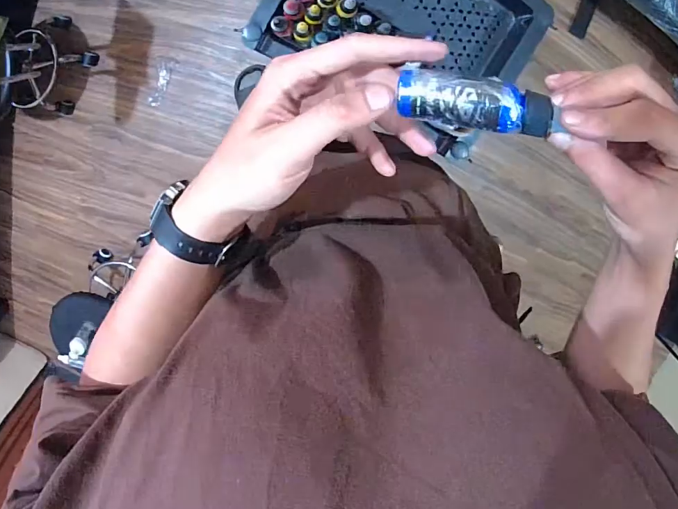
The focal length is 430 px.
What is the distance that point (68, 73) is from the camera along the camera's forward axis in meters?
1.158

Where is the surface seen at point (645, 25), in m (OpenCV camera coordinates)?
(1.072, -0.832, 1.058)

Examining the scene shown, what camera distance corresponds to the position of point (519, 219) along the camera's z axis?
1431 millimetres

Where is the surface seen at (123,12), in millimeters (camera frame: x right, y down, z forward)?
(-687, -807, 1111)

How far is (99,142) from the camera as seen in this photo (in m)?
1.286

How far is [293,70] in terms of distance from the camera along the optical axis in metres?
0.211

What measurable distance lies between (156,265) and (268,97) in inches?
5.54

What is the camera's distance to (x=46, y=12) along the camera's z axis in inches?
41.32

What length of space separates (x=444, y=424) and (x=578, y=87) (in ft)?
0.597

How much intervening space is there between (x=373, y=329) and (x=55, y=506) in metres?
0.201

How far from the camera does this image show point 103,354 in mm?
290

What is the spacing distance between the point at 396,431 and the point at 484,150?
132.9cm

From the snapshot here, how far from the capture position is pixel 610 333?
0.961 ft

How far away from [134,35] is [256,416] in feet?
4.624

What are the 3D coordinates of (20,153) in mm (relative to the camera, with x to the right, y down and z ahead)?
(-1191, -411, 1260)

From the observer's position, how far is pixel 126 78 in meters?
1.227

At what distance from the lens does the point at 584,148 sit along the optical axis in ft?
0.641
